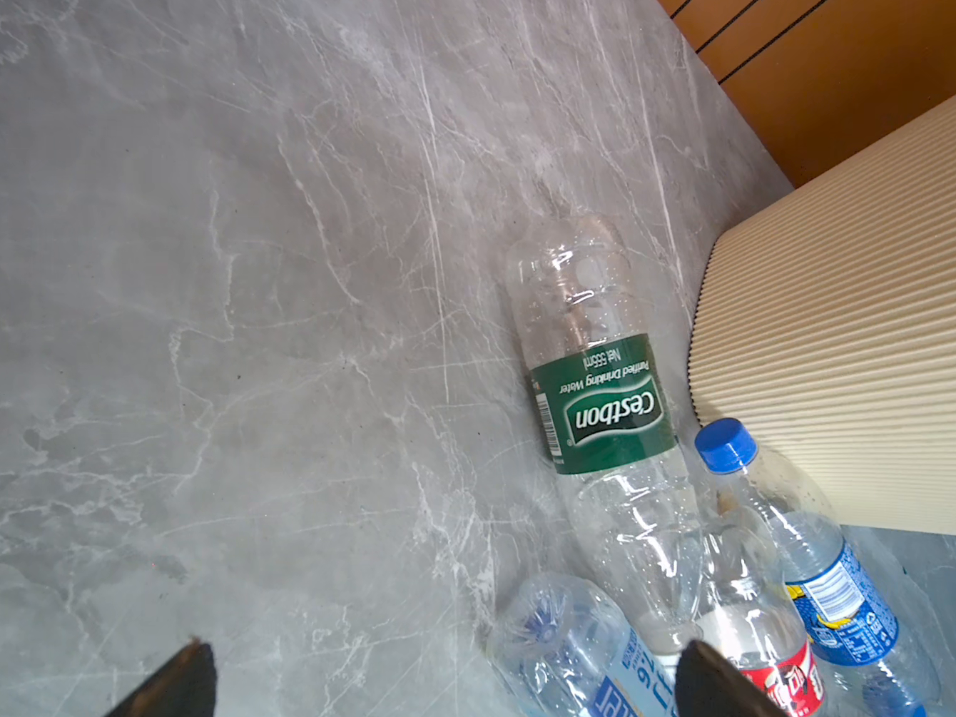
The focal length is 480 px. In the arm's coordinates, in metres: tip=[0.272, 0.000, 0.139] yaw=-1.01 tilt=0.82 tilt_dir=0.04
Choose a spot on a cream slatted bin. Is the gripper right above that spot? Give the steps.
Cream slatted bin: pixel (923, 323)
Spot straight below the gripper: (299, 589)
Gap right in the picture ≈ 0.266 m
Gap up in the picture ≈ 0.113 m
Picture right, in the arm's axes = (cos(yaw), sin(yaw)) = (cos(-1.01), sin(-1.01)) = (0.532, -0.847)
Picture up, in the arm's axes = (-sin(yaw), cos(yaw)) = (0.847, 0.532)
Move = gap right · picture right + gap up · picture up = 0.266 · (0.532, -0.847) + 0.113 · (0.847, 0.532) = (0.237, -0.165) m
New position = tip + move = (0.272, 0.000) + (0.237, -0.165) = (0.509, -0.165) m
Length of the move = √(0.237² + (-0.165)²) = 0.289 m
Lined up (within 0.02 m)? 0.289 ≥ 0.02, so no
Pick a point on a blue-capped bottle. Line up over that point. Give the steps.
Blue-capped bottle: pixel (885, 670)
Spot straight below the gripper: (299, 589)
Gap right in the picture ≈ 0.375 m
Gap up in the picture ≈ -0.068 m
Picture right, in the arm's axes = (cos(yaw), sin(yaw)) = (cos(-1.01), sin(-1.01)) = (0.532, -0.847)
Picture up, in the arm's axes = (-sin(yaw), cos(yaw)) = (0.847, 0.532)
Move = gap right · picture right + gap up · picture up = 0.375 · (0.532, -0.847) + (-0.068) · (0.847, 0.532) = (0.142, -0.354) m
New position = tip + move = (0.272, 0.000) + (0.142, -0.354) = (0.414, -0.354) m
Length of the move = √(0.142² + (-0.354)²) = 0.381 m
Lined up before moving (within 0.02 m)? 0.381 ≥ 0.02, so no
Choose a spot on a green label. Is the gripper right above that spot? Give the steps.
Green label: pixel (600, 400)
Spot straight below the gripper: (299, 589)
Gap right in the picture ≈ 0.128 m
Gap up in the picture ≈ 0.079 m
Picture right, in the arm's axes = (cos(yaw), sin(yaw)) = (cos(-1.01), sin(-1.01)) = (0.532, -0.847)
Picture up, in the arm's axes = (-sin(yaw), cos(yaw)) = (0.847, 0.532)
Move = gap right · picture right + gap up · picture up = 0.128 · (0.532, -0.847) + 0.079 · (0.847, 0.532) = (0.135, -0.066) m
New position = tip + move = (0.272, 0.000) + (0.135, -0.066) = (0.407, -0.066) m
Length of the move = √(0.135² + (-0.066)²) = 0.150 m
Lined up (within 0.02 m)? 0.150 ≥ 0.02, so no
